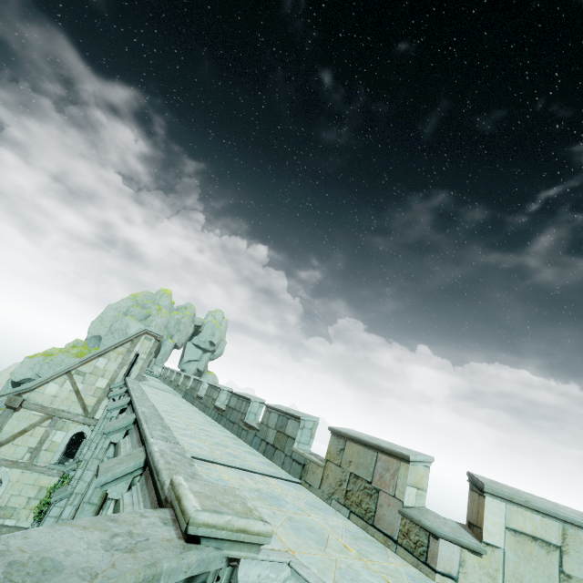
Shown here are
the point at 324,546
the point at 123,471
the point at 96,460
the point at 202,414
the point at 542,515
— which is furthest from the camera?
the point at 202,414

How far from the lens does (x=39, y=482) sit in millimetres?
15820

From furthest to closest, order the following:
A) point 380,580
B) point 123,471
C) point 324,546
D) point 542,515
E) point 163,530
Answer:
point 123,471 → point 542,515 → point 324,546 → point 380,580 → point 163,530

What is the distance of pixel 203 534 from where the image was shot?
264 centimetres

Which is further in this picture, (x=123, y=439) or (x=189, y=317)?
(x=189, y=317)

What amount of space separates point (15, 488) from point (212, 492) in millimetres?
19892

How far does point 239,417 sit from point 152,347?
1111 cm

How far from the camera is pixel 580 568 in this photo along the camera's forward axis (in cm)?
410

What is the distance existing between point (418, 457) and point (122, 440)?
25.3 feet

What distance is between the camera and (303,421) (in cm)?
824

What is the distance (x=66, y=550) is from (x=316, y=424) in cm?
711

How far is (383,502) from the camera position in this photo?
17.2 ft

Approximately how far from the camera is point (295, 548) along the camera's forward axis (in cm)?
361

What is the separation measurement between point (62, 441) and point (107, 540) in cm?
1952

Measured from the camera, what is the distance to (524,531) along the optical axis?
435 centimetres

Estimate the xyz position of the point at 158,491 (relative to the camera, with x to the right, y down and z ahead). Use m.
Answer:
(-1.86, 2.79, 4.07)

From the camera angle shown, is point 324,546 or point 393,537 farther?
point 393,537

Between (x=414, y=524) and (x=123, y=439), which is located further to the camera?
(x=123, y=439)

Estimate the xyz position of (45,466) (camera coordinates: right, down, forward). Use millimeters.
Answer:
(-13538, 9634, 16016)

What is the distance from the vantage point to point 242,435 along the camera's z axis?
1048cm

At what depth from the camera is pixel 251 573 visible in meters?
2.84

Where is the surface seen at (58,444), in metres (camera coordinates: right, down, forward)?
(-13.15, 8.62, 16.47)

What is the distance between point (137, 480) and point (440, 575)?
5.16m
